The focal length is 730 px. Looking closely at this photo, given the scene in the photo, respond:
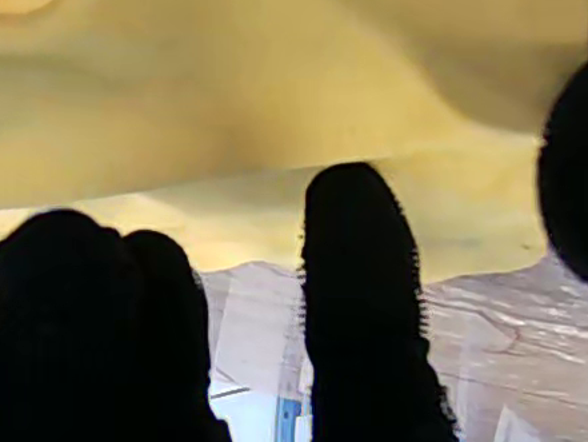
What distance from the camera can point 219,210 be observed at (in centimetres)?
14.9

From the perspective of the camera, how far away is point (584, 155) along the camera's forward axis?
0.083 metres

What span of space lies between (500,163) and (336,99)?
3.2 centimetres

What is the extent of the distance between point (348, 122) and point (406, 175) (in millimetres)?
21

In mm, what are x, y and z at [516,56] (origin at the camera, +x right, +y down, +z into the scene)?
(27, -20, 95)

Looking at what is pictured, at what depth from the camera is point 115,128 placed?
0.380 ft

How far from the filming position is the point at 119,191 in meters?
0.130

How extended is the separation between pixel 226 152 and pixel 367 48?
0.033 meters

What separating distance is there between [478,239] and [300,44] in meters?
0.073

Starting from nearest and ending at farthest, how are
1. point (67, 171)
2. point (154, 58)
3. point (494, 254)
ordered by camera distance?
point (154, 58) < point (67, 171) < point (494, 254)

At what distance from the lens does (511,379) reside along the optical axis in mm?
324

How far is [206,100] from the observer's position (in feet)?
0.358

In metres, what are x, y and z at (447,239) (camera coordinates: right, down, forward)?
(0.031, 0.004, 0.155)

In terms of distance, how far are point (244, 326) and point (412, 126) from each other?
0.601 ft

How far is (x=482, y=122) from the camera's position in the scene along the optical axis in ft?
0.357

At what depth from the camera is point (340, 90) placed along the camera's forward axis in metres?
0.105

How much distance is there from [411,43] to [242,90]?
2.5 cm

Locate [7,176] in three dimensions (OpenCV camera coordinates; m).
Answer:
(-0.050, -0.008, 0.123)

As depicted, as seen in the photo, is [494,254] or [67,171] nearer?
[67,171]

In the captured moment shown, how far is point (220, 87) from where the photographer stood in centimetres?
10.6

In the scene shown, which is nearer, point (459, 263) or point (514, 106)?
point (514, 106)

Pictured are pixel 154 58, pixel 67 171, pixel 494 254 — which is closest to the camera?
pixel 154 58
